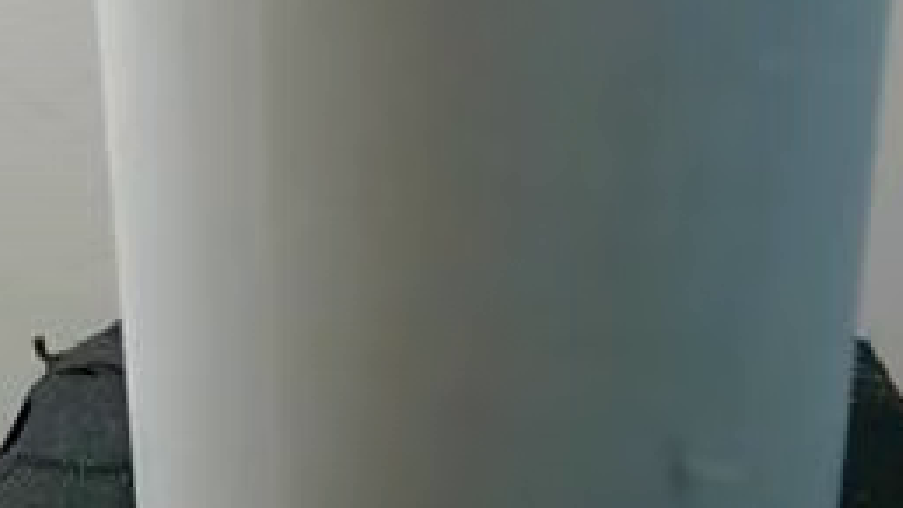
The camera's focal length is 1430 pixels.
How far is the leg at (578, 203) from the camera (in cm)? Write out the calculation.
True size ~ 3.3 cm
Edge pixels: (113, 203), (866, 203)
Size in pixels = 866 - 113 = 753 px
Distance = focal length * true size / size in pixels = 1430 * 3.3 / 753 = 6.3 cm
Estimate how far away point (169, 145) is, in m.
0.061
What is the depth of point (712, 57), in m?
0.057
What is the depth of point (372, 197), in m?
0.058
